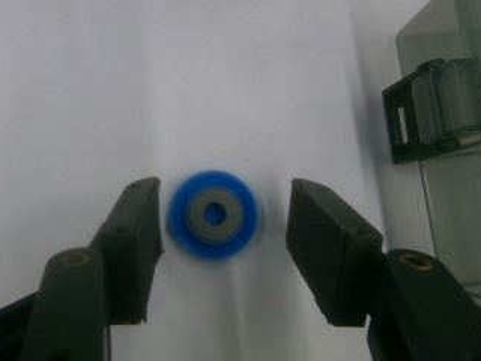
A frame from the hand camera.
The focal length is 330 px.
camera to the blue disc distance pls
4.2 inches

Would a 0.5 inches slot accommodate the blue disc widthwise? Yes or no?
no

